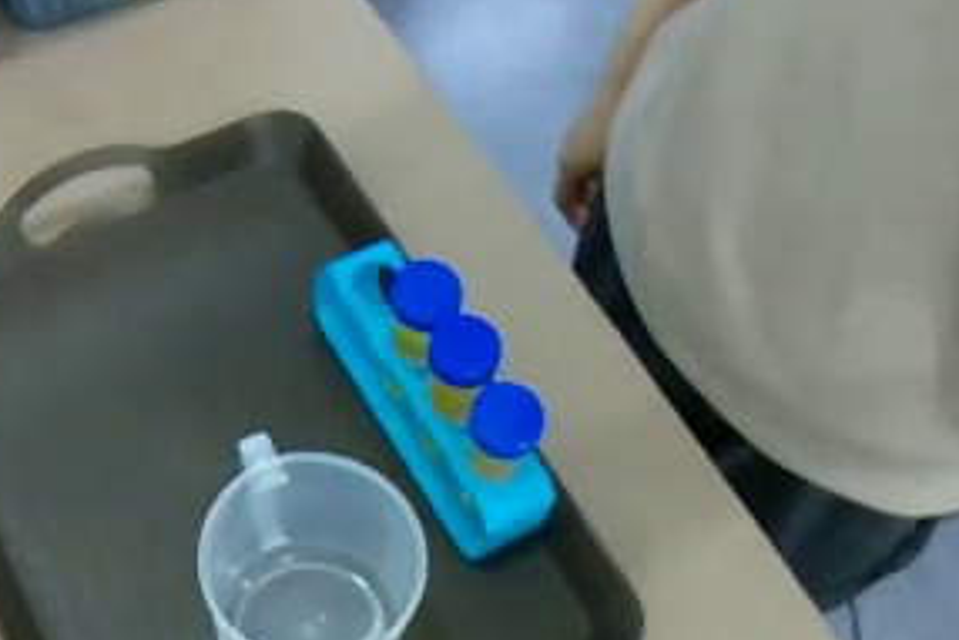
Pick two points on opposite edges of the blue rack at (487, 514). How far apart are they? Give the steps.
Physical size ≈ 17.4 cm
Edges: (342, 258), (522, 537)
Size in the image = sqrt((522 - 342)^2 + (537 - 258)^2) = 332 px
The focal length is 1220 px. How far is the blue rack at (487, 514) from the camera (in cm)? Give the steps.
Depth = focal length * physical size / size in the image = 1220 * 17.4 / 332 = 63.9 cm
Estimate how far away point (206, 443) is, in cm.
64.2
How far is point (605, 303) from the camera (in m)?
0.82
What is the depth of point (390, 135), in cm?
75.1
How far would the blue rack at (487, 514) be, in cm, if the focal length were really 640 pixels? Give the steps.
Depth = focal length * physical size / size in the image = 640 * 17.4 / 332 = 33.5 cm
